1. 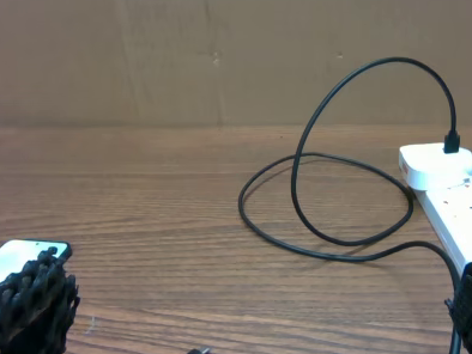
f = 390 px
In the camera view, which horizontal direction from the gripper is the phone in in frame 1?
Left
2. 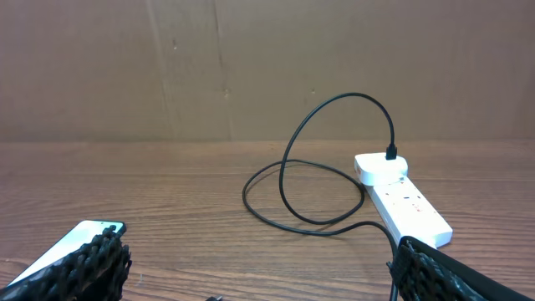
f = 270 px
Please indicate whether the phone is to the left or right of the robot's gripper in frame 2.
Left
